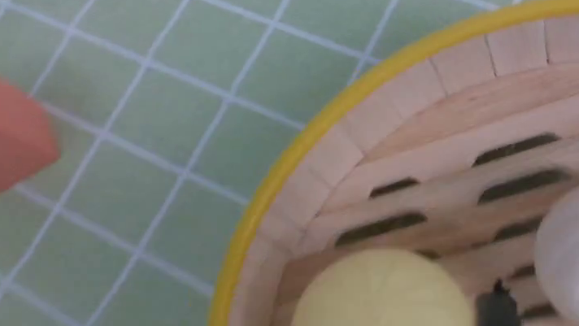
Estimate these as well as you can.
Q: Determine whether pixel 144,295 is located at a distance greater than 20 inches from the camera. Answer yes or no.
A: No.
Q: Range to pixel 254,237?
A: Roughly 9.5 inches.
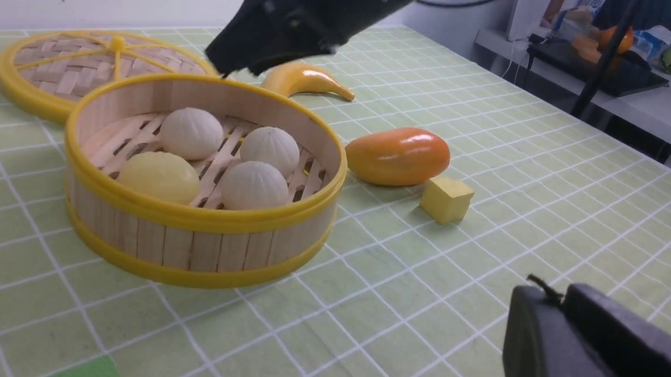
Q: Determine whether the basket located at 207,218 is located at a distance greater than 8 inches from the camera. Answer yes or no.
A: Yes.
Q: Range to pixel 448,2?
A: Roughly 46.3 inches.
